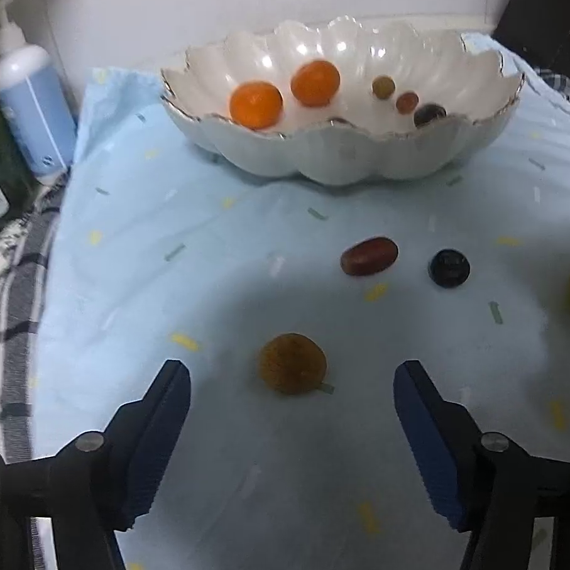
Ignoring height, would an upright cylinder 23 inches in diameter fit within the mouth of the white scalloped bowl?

No

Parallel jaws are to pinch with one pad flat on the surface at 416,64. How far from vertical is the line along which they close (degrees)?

47

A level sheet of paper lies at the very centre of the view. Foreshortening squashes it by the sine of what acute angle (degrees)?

50

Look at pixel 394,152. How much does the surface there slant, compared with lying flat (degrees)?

65

